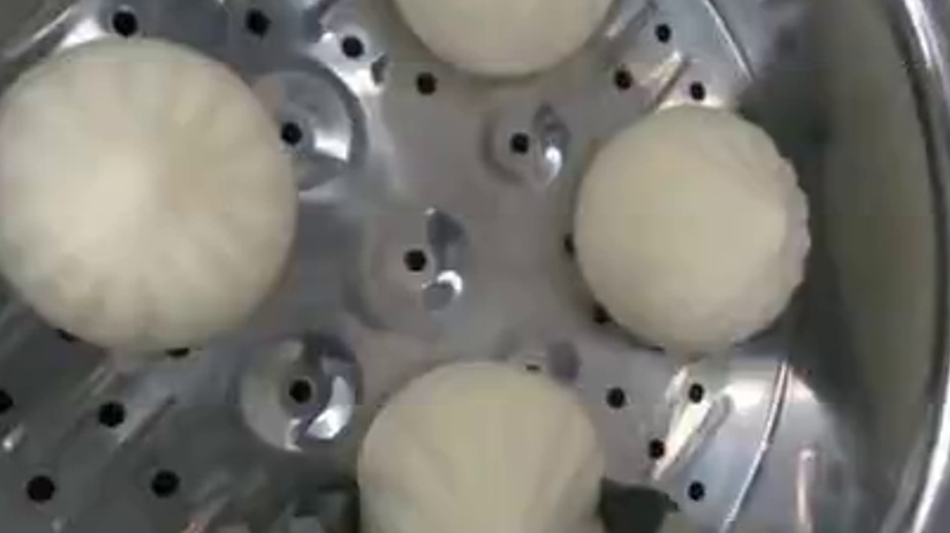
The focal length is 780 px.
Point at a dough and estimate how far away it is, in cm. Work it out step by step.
Position in the image: (138, 197)
Edge pixels: (136, 41), (136, 349)
Apparent size = 349 - 41 = 308 px
Real size ≈ 7.2 cm
Depth = focal length · real size / apparent size = 780 · 7.2 / 308 = 18.2 cm
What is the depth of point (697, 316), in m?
0.229
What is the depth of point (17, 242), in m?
0.168
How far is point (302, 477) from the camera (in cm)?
21.7
